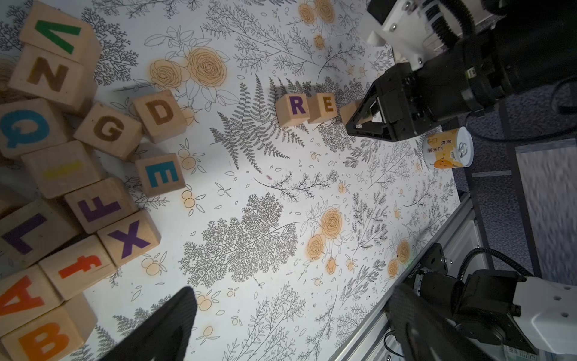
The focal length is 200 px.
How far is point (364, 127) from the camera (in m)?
0.258
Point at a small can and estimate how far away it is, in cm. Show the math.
Position in the image: (447, 147)
Edges: (446, 131), (449, 168)
Span in pixels = √((449 - 446)² + (168 - 131)²) = 37 px
Real span ≈ 7.0 cm
Distance = focal length · real span / span in pixels = 200 · 7.0 / 37 = 37.8 cm
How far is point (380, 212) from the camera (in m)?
0.348
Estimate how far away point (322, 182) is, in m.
0.288
